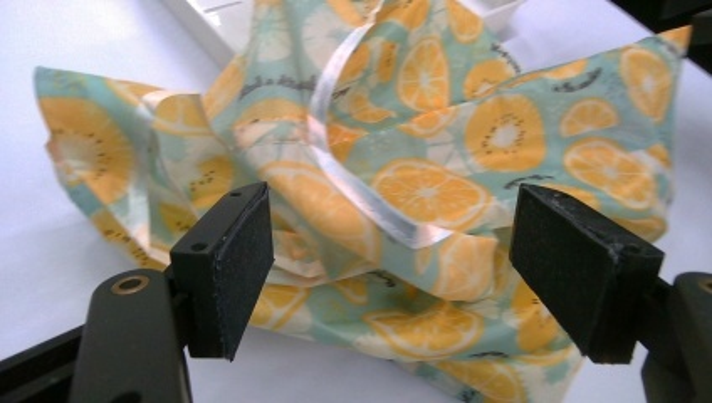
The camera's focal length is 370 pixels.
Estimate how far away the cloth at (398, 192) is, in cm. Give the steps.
True size ≈ 27.6 cm
Edge pixels: (49, 149), (664, 226)
Apparent size = √((664 − 49)² + (226 − 149)²) = 620 px
Distance = focal length × true size / apparent size = 370 × 27.6 / 620 = 16.5 cm
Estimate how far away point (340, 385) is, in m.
0.188
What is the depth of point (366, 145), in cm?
17.7
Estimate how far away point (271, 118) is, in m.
0.135
